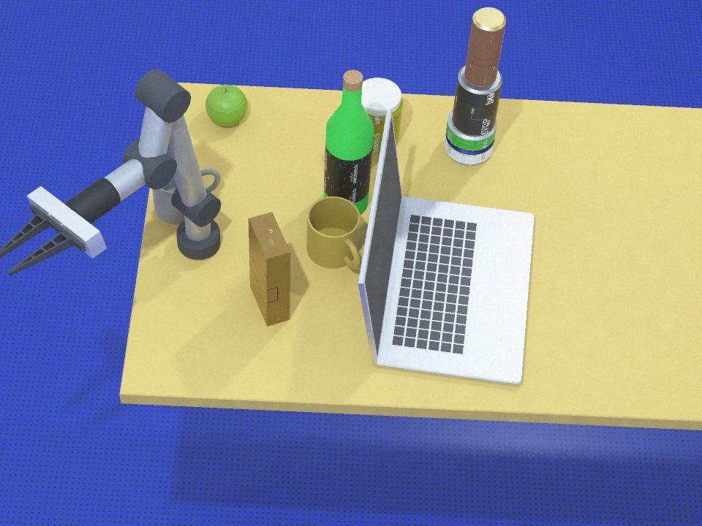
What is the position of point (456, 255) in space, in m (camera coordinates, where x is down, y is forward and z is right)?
(-0.013, 2.384, 0.173)

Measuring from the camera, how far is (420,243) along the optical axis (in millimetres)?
2395

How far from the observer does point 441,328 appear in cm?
229.7

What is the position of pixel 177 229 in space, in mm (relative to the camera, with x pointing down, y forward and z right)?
(-55, 2370, -283)

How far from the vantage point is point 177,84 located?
6.711ft

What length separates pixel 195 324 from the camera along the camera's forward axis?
229.7 centimetres

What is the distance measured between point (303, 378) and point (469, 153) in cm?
52.2

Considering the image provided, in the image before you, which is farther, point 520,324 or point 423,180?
point 423,180

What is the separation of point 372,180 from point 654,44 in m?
1.55

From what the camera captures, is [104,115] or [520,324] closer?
[520,324]

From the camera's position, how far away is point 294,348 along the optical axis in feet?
7.47

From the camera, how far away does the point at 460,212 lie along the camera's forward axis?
243.9 centimetres

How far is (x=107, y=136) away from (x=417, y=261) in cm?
137.4

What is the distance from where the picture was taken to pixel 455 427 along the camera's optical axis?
3.07 metres

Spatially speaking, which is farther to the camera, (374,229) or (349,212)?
(349,212)

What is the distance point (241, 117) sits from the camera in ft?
8.28

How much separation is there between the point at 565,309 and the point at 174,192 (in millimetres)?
653
